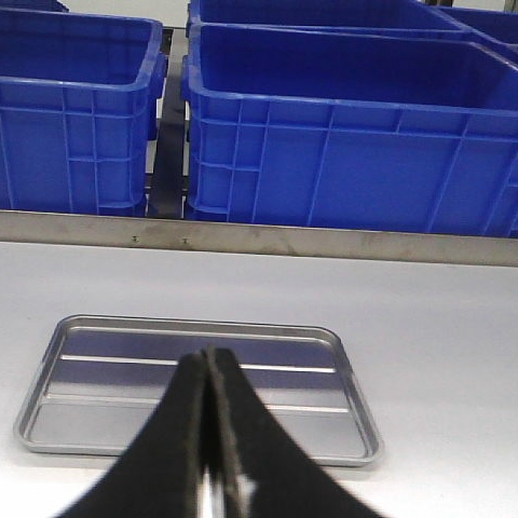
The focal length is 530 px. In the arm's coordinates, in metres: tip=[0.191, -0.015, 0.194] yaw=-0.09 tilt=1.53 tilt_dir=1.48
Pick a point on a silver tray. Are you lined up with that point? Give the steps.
Silver tray: pixel (106, 369)
Where the gripper would land if it went straight down: below the image
Error right in the image ≈ -0.063 m
Error up in the image ≈ 0.241 m
Image right, in the arm's axes = (cos(yaw), sin(yaw)) = (cos(-0.09), sin(-0.09)) = (0.996, -0.090)
Image up, in the arm's axes = (-sin(yaw), cos(yaw)) = (0.090, 0.996)
Move = error right × image right + error up × image up = -0.063 × (0.996, -0.090) + 0.241 × (0.090, 0.996) = (-0.041, 0.246) m
New position = tip + move = (0.191, -0.015) + (-0.041, 0.246) = (0.150, 0.231) m
Length of the move = √((-0.041)² + 0.246²) = 0.249 m
Lined up (within 0.02 m)? 0.249 ≥ 0.02, so no
